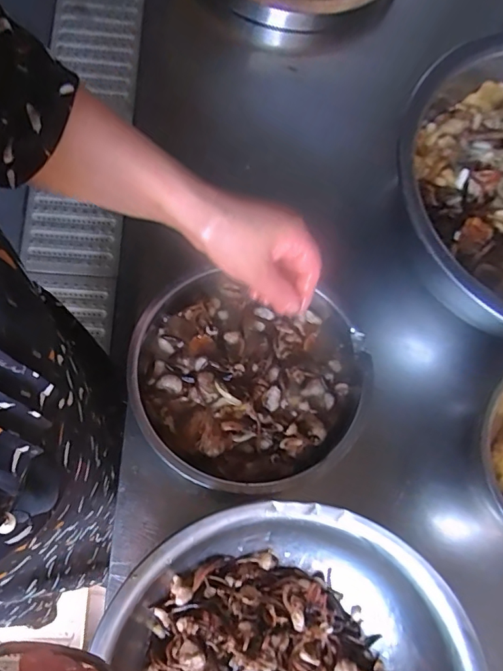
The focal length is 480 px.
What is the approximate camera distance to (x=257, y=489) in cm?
44.0

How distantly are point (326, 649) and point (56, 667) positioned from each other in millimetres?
290

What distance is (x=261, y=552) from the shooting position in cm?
47.0

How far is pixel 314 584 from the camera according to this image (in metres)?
0.462

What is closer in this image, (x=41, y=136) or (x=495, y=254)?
(x=41, y=136)

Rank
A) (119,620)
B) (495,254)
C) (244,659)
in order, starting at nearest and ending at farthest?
(119,620)
(244,659)
(495,254)

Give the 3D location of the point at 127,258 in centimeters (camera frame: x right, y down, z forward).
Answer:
(-38.7, -21.0, 147.0)

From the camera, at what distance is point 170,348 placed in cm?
51.0

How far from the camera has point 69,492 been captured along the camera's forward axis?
36.6cm

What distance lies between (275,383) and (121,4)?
1.851 m

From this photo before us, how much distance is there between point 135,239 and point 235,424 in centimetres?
110.9

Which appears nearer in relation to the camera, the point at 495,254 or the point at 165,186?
the point at 165,186

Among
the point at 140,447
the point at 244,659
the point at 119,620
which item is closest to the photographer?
the point at 119,620

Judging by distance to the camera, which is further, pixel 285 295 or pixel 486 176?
pixel 486 176

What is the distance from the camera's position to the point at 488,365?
640 millimetres

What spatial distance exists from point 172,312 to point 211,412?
0.119 m

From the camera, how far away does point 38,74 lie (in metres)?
0.342

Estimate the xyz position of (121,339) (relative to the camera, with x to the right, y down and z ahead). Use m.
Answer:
(-0.395, 0.029, 1.396)

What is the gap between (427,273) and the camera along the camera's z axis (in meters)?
0.605

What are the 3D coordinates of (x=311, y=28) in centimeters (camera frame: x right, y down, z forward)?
(7.0, -41.1, 78.7)

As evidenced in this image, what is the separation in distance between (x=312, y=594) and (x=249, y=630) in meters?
0.078

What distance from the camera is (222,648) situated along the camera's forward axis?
1.340 feet

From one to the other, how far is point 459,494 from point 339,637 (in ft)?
0.727
